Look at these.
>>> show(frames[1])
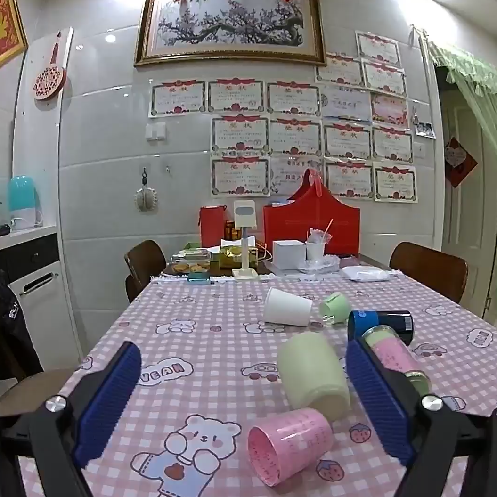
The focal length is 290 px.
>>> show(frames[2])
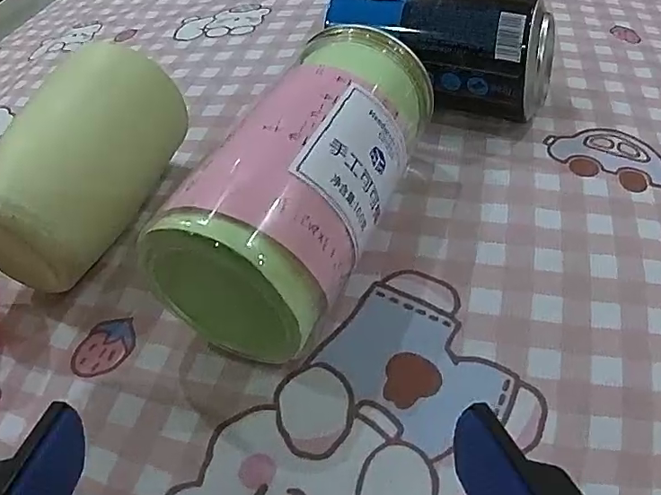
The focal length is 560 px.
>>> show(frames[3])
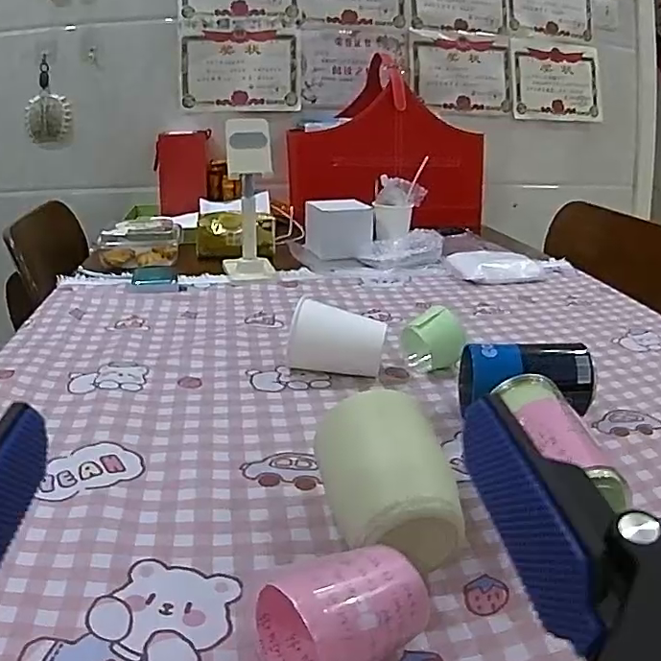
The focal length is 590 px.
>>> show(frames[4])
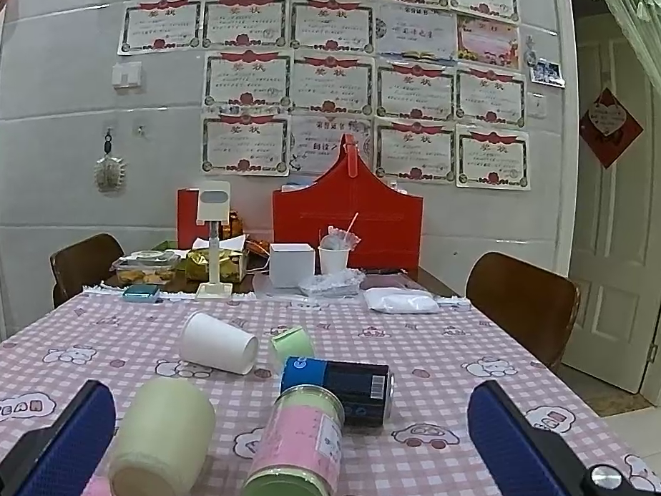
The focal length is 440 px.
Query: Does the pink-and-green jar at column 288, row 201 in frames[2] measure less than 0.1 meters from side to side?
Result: yes
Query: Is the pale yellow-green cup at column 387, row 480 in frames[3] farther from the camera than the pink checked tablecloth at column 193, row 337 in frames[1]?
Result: no
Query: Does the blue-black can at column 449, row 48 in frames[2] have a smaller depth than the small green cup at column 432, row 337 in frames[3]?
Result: yes
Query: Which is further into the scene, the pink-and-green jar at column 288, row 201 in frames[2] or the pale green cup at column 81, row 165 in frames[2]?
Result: the pale green cup
